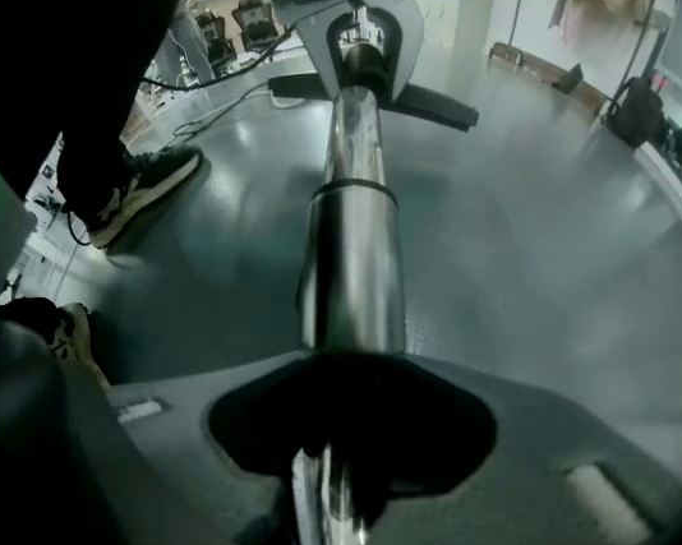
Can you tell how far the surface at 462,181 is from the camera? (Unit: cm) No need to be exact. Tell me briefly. Depth: 19 centimeters.
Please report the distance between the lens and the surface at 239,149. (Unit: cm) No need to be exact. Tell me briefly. About 29 centimeters.
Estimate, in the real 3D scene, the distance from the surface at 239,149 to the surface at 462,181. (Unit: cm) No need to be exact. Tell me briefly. Around 36 centimeters, point to point.
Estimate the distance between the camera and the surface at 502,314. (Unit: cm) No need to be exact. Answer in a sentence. The surface at 502,314 sits about 13 centimeters away.
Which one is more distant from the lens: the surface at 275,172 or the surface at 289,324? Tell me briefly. Probably the surface at 275,172.
